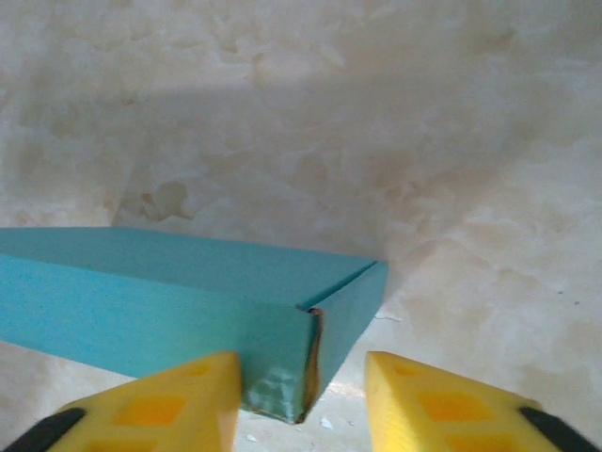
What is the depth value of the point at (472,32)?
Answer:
0.185 m.
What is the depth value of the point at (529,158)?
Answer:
0.180 m.
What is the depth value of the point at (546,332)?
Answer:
0.182 m.
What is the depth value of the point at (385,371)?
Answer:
0.078 m.
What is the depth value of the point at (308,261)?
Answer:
0.180 m.
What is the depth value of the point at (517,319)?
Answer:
0.186 m.
